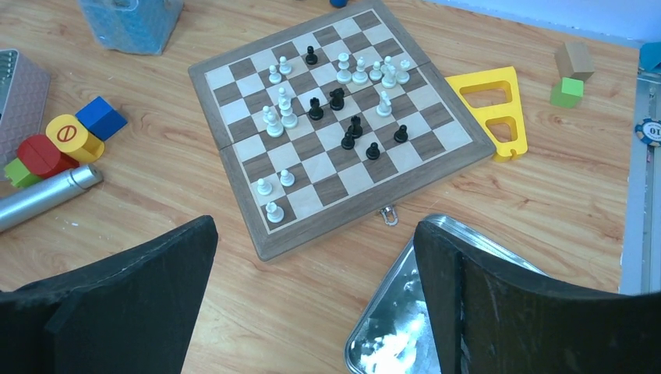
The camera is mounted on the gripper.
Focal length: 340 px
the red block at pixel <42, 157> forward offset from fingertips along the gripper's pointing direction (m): 0.194
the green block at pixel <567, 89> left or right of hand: right
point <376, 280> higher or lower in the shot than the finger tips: lower
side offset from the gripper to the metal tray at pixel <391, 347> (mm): 67 right
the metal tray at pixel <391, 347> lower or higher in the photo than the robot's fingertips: lower
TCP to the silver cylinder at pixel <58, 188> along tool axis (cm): 15.8
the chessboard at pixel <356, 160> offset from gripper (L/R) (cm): 3.8 right
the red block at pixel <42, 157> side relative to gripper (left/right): left
